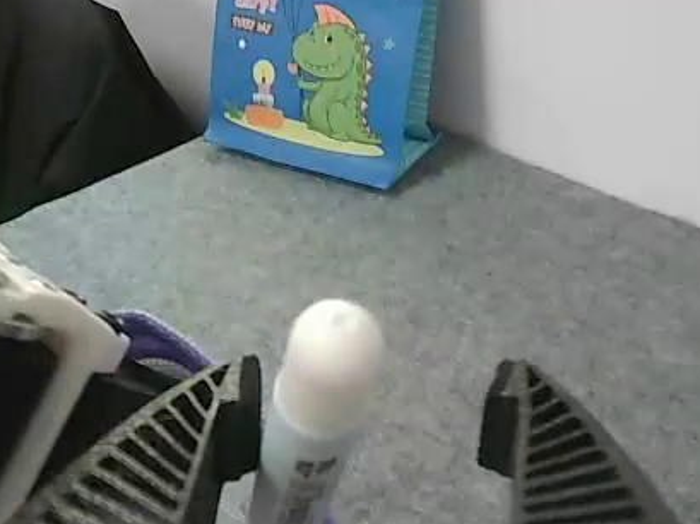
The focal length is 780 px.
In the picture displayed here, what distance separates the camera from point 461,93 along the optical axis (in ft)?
1.952

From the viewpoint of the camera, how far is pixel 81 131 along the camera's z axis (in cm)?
72.5

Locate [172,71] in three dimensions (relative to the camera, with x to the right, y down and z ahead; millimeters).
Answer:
(-199, -214, 851)

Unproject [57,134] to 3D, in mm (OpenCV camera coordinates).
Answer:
(-279, -121, 722)

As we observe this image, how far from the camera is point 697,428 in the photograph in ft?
1.251

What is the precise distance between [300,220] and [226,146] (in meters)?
0.127

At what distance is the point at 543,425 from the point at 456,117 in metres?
0.524

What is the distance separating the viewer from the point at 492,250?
49.5cm

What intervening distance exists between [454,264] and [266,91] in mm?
217

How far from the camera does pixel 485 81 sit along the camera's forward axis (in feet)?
1.876

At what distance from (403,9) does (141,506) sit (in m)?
0.477

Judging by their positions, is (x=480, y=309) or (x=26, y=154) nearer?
(x=480, y=309)

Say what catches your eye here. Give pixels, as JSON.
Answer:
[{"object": "white pen", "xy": [312, 410]}]

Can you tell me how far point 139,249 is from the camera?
1.773 ft

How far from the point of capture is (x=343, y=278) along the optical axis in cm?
49.2

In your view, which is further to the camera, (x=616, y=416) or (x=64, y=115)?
(x=64, y=115)

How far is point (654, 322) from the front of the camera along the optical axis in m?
0.435
